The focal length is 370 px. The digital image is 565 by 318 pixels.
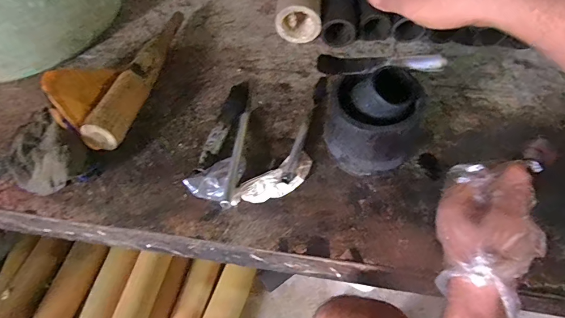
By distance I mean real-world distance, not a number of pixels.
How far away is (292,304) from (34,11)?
764mm

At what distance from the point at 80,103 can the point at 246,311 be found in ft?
1.986

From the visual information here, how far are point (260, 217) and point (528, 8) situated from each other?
32.7cm

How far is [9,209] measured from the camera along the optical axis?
0.475m

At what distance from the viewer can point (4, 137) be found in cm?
53.2

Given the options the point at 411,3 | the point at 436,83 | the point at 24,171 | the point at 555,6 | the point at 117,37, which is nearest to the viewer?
the point at 555,6

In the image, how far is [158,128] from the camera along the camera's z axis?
0.537 m

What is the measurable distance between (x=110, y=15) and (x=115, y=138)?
0.914ft

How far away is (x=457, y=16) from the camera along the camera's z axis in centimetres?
29.2

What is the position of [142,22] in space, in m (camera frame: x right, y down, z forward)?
(-0.250, -0.243, 0.669)

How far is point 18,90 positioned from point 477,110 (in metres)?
0.692

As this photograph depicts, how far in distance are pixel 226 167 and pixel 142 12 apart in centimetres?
38.5

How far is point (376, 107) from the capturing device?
40.0 centimetres

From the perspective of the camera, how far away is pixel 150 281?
83.4 cm

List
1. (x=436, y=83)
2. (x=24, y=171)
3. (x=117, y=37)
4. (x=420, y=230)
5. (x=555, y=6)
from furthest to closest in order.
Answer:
1. (x=117, y=37)
2. (x=436, y=83)
3. (x=24, y=171)
4. (x=420, y=230)
5. (x=555, y=6)

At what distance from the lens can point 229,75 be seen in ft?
1.894

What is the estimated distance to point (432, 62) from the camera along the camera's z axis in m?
0.413

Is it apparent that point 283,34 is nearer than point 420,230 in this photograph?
No

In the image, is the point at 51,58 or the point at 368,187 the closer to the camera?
the point at 368,187

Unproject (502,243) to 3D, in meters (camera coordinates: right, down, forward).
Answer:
(0.180, 0.069, 0.300)

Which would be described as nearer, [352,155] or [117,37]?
[352,155]

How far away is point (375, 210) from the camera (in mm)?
446

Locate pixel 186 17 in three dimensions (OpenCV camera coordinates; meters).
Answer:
(-0.171, -0.251, 0.663)
